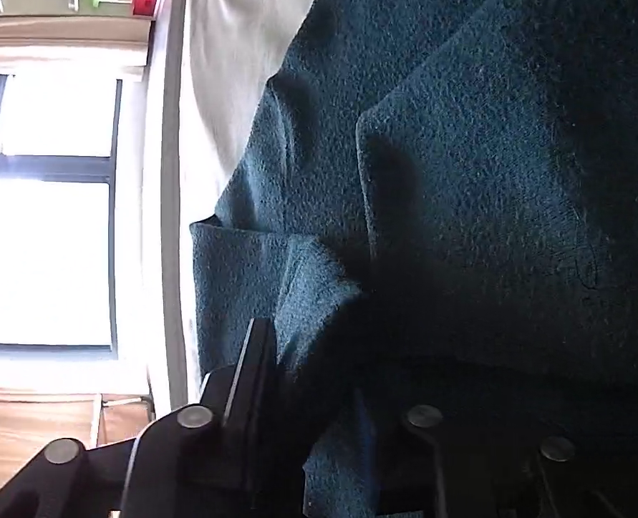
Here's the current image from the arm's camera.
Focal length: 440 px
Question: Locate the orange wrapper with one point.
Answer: I don't see the orange wrapper anywhere in the frame.

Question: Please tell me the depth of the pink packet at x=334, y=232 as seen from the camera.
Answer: No pink packet in view, so I can't say.

